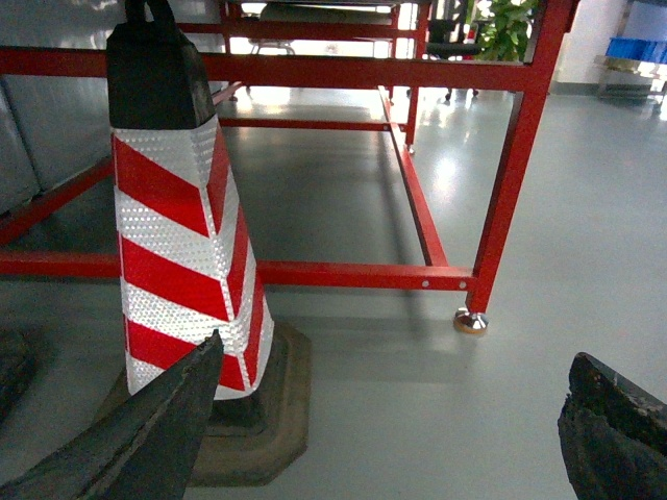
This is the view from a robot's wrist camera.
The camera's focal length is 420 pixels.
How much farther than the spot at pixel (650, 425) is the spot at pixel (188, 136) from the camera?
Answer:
0.42 metres.
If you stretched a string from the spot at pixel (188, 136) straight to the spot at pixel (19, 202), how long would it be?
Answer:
1.09 metres.
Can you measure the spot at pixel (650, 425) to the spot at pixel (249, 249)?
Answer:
0.64 metres.
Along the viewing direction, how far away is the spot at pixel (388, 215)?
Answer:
1.44 metres.
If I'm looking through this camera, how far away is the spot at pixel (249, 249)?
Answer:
0.68 metres.
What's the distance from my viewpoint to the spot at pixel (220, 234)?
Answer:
0.55 metres.
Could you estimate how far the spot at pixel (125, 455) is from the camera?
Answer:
0.07 metres.
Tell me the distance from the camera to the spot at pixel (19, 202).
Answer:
1.24 metres.
